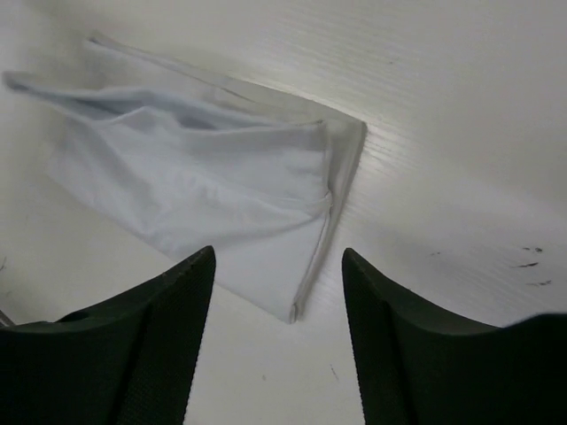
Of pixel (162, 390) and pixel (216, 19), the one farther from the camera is pixel (216, 19).
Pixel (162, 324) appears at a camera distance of 3.5 in.
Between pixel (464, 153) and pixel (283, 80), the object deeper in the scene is pixel (283, 80).
